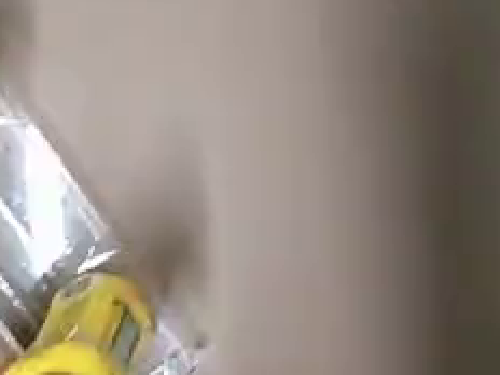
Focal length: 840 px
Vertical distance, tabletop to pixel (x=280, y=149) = 0.0 centimetres
